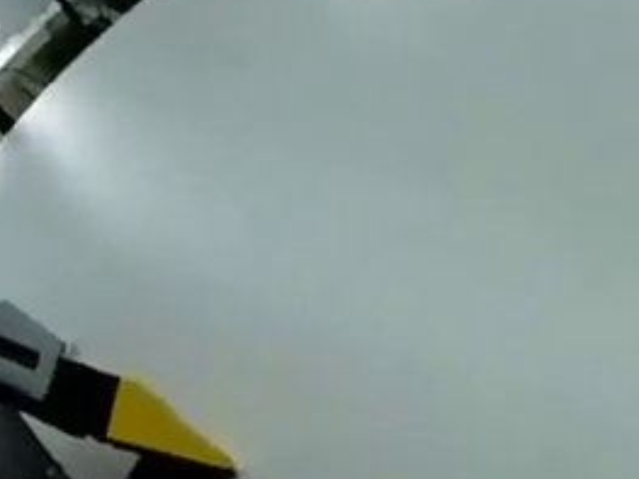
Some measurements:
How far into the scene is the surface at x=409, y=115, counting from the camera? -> 25.1 cm
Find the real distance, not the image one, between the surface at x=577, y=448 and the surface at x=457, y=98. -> 17.9 cm
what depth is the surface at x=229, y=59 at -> 40.2 cm
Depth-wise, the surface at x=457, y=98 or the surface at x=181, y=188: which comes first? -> The surface at x=457, y=98
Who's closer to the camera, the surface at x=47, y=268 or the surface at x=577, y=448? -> The surface at x=577, y=448
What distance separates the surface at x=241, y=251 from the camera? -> 23.8 cm
